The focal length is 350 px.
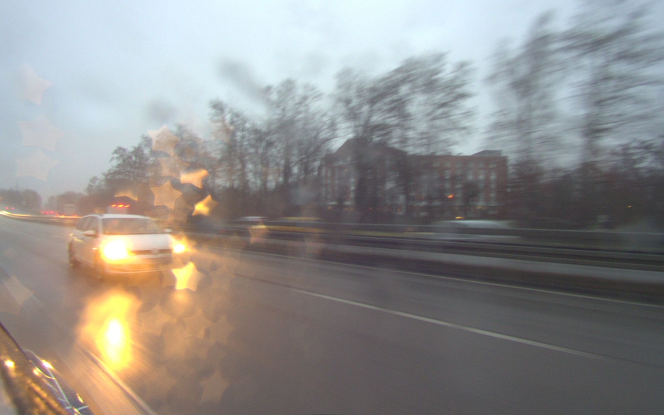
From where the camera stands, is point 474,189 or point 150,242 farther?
point 474,189

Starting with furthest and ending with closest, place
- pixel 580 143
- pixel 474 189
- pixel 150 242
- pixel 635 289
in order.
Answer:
pixel 474 189 > pixel 580 143 > pixel 150 242 > pixel 635 289

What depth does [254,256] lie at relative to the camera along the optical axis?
12.2 metres

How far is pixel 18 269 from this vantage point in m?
8.81

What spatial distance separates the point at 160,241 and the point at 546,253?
9.66 m

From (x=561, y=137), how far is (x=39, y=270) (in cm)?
3599

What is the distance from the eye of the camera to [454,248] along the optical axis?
941 cm

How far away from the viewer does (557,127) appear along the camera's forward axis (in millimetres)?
29571

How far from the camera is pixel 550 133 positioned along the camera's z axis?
29599 millimetres

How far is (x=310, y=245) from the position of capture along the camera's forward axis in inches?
581

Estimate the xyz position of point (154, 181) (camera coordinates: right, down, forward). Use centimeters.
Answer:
(-3792, -543, 7592)

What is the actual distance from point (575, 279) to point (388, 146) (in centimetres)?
3004

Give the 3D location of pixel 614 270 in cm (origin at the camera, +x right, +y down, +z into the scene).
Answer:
(598, 129, 719)

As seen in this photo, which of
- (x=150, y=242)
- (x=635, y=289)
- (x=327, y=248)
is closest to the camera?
(x=635, y=289)

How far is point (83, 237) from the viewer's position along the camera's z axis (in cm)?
883

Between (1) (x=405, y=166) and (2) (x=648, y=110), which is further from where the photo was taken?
(1) (x=405, y=166)

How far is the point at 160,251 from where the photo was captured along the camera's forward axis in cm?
915

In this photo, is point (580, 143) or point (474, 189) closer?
point (580, 143)

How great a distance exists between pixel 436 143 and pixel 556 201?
39.4 ft

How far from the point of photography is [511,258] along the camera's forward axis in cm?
842

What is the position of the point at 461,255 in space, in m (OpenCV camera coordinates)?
(3.64, 1.28, 9.32)

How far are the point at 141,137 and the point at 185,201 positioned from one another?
64.2 ft

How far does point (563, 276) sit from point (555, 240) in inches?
32.6
